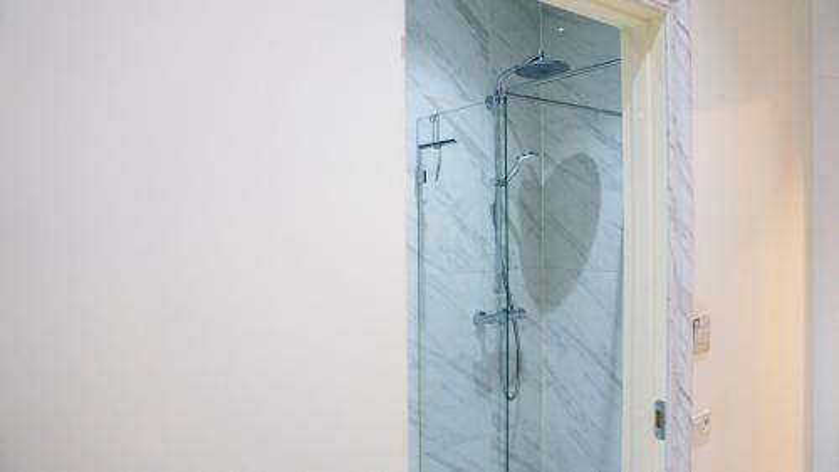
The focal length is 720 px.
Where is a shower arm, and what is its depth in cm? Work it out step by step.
Position in the image: (512, 71)
Edges: (495, 88), (542, 51)
Size in the image = sqrt((542 - 495)**2 + (88 - 51)**2) = 60 px
Real size ~ 27.7 cm
Distance from the camera = focal length * real size / size in the image = 720 * 27.7 / 60 = 332.4 cm
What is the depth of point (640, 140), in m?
2.312
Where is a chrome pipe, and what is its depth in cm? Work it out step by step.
Position in the image: (566, 104)
Edges: (507, 93), (623, 115)
Size in the image = sqrt((623 - 507)**2 + (115 - 93)**2) = 118 px
Real size ~ 54.1 cm
Distance from the camera = focal length * real size / size in the image = 720 * 54.1 / 118 = 330.1 cm
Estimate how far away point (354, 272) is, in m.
1.690
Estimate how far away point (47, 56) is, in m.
1.418
